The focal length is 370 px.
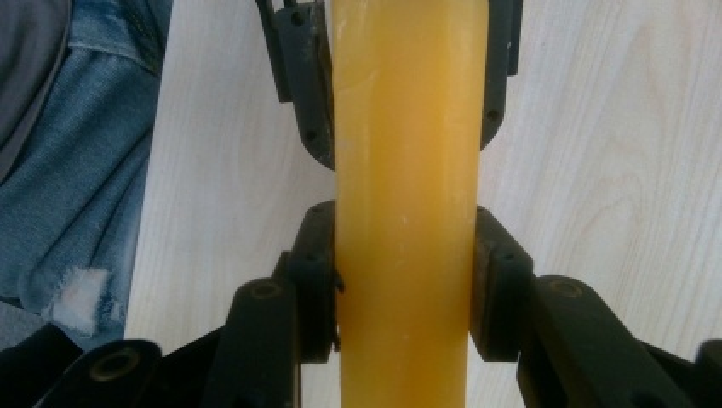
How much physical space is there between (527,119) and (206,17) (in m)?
0.179

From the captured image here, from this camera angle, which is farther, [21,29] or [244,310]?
[21,29]

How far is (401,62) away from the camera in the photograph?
0.069 metres

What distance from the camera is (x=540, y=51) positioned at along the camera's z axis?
191 mm

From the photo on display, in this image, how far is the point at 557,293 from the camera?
68 millimetres

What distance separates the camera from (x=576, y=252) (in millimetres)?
210

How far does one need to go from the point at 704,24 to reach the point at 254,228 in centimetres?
25.9

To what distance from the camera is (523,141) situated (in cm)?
20.0

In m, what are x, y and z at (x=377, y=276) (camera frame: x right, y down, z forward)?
(0.004, 0.015, 0.078)

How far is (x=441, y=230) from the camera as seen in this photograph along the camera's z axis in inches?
2.98

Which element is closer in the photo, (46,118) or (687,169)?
(687,169)

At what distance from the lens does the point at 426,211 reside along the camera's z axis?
74mm

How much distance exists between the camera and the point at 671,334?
217 millimetres

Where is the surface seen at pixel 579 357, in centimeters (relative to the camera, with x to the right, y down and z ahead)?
(3.1, 2.2, 5.2)

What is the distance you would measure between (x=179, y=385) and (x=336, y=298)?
34mm

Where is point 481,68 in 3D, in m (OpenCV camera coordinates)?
(0.024, -0.027, 0.074)

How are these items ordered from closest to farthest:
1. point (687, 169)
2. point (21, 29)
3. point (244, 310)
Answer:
point (244, 310)
point (687, 169)
point (21, 29)

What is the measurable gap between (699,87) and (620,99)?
0.039 meters

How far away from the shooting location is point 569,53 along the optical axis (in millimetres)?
191

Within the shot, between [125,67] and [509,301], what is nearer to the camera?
[509,301]

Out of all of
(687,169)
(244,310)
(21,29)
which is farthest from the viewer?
(21,29)

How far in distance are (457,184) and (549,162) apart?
0.152 metres

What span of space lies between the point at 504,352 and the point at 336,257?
1.63 inches
